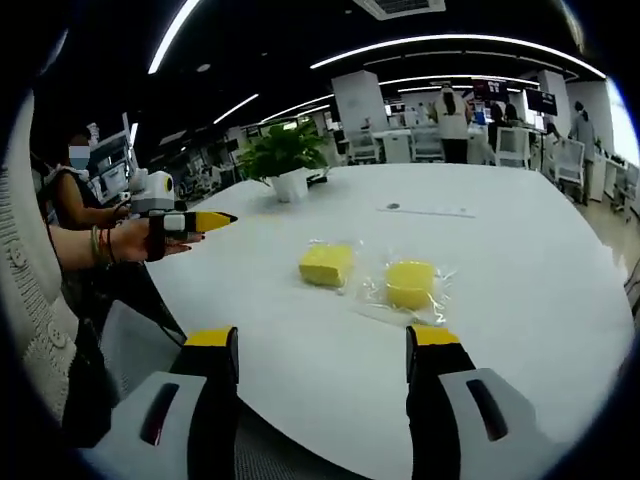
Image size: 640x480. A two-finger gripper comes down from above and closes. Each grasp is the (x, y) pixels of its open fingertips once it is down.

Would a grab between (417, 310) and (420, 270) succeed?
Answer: Yes

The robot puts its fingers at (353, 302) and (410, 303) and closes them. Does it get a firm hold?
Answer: No

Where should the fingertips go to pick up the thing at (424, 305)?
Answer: [[382, 288], [436, 288]]

